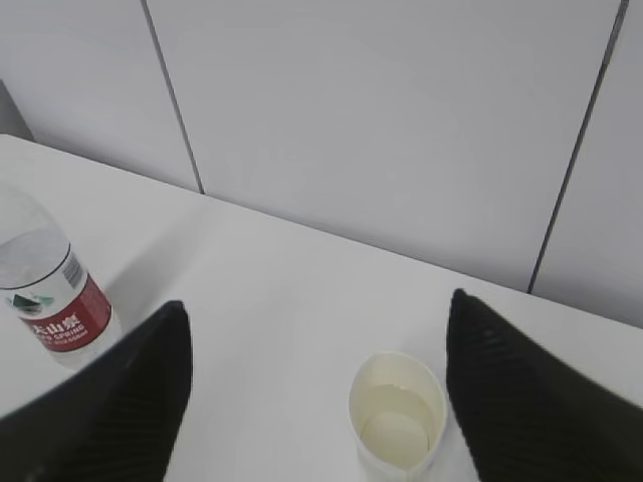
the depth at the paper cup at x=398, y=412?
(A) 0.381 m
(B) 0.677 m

A

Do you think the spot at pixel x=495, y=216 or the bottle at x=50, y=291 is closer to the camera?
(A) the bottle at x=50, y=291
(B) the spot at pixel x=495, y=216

A

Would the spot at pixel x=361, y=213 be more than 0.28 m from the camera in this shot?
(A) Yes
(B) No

A

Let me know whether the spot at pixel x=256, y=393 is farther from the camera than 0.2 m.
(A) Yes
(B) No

A

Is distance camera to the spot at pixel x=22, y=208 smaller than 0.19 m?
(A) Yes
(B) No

B

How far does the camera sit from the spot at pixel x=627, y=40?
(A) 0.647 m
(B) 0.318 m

B

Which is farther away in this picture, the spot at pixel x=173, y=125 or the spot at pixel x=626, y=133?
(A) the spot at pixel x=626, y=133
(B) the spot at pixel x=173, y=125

B

